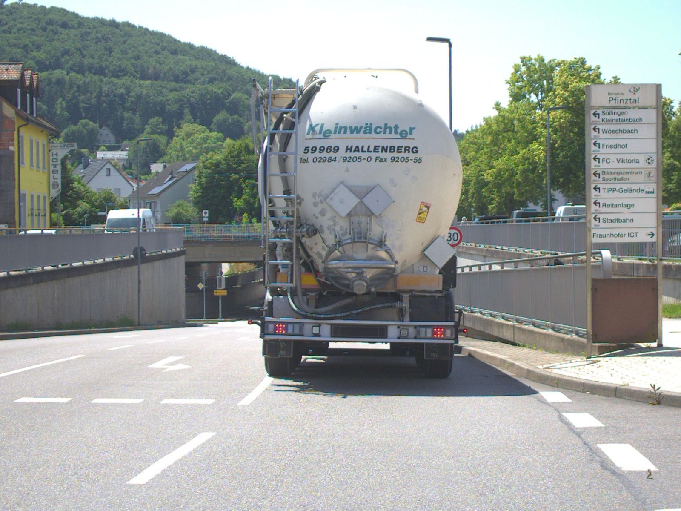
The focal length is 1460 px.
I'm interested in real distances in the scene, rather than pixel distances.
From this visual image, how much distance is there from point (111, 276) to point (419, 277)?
3939cm

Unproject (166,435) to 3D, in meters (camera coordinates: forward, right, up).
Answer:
(12.25, -1.46, -1.50)

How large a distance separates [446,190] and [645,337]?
4313 mm

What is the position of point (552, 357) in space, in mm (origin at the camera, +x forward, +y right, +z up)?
(22973, 3337, -1597)

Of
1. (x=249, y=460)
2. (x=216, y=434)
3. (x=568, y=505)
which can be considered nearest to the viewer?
(x=568, y=505)

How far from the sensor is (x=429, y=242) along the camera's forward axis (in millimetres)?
17307

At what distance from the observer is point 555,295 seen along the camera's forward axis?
2647 cm

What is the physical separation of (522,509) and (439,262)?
374 inches

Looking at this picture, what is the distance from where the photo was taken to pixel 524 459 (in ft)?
34.1

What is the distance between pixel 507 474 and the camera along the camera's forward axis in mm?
9579

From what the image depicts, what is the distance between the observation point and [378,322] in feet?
56.8

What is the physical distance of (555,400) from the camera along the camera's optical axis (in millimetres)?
16218

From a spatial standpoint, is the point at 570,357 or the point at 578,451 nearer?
the point at 578,451

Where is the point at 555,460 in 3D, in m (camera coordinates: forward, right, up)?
(10.35, 1.53, -1.44)

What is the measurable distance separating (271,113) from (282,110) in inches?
6.1

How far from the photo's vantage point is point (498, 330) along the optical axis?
113 ft

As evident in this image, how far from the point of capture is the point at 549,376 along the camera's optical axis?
1903 cm

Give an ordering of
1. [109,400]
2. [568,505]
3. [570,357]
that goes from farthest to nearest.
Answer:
1. [570,357]
2. [109,400]
3. [568,505]

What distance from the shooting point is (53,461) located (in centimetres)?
1032

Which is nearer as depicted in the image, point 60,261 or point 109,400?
point 109,400

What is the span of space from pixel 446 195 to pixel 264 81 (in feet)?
8.28

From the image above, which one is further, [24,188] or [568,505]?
[24,188]

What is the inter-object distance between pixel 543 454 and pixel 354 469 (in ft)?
5.31
